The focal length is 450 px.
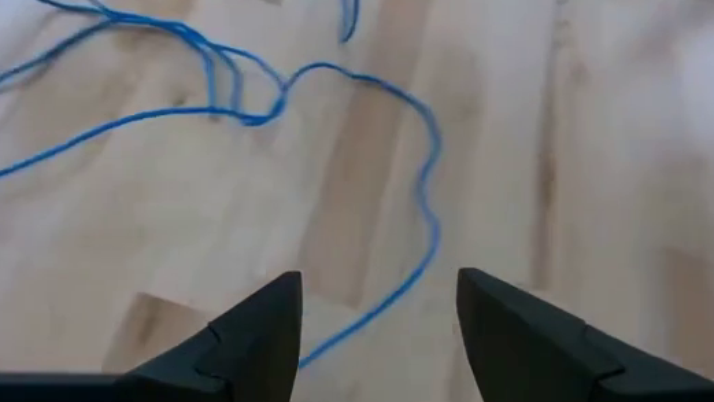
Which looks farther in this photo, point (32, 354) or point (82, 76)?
point (82, 76)

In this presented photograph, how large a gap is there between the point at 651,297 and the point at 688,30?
223 mm

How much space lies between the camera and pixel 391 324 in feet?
0.614

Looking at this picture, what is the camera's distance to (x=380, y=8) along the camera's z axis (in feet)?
0.907

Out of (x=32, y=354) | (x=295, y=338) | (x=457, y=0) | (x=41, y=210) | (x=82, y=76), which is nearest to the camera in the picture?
(x=295, y=338)

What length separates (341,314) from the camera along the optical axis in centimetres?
18.4

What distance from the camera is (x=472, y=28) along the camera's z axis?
0.937ft

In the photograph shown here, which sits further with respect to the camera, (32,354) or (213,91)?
(213,91)

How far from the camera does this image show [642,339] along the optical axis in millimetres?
209

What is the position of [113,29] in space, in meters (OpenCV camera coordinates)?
(-0.128, -0.090, 0.227)

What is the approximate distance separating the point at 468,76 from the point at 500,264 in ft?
0.380

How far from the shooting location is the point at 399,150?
23.0 cm

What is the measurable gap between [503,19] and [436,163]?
0.131 m

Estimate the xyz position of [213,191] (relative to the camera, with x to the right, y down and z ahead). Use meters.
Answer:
(-0.065, -0.004, 0.197)

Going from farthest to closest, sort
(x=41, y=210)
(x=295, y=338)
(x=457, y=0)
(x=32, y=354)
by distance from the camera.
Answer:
1. (x=457, y=0)
2. (x=41, y=210)
3. (x=32, y=354)
4. (x=295, y=338)

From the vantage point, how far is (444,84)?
258 millimetres

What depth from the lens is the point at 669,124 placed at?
0.923 ft

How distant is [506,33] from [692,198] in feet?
0.474

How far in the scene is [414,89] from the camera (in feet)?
0.825

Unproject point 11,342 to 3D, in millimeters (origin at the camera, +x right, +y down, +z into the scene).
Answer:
(-126, 52, 153)

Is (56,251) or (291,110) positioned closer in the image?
(56,251)

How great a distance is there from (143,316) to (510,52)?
0.253 meters

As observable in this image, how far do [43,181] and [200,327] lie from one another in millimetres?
94
